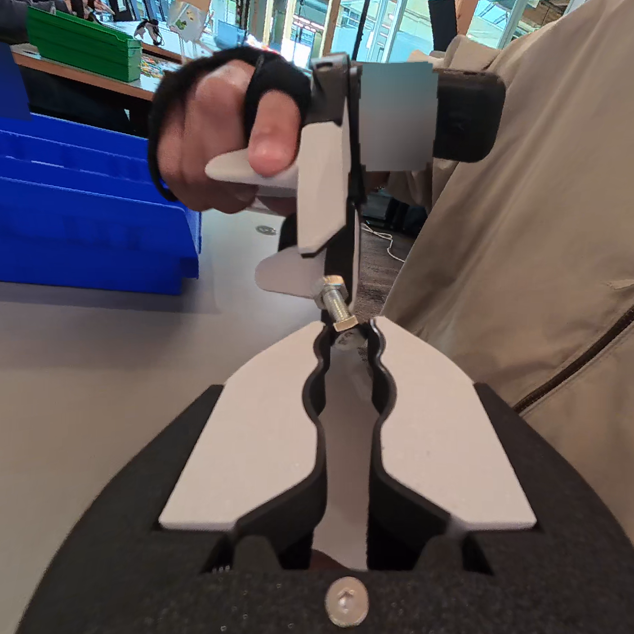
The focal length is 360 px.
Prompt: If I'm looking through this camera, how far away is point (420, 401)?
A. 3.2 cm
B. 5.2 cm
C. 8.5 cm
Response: C. 8.5 cm

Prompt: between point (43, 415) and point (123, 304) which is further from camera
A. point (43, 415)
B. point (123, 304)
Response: B. point (123, 304)

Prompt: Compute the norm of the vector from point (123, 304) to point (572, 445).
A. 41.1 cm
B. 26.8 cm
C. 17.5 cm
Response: A. 41.1 cm

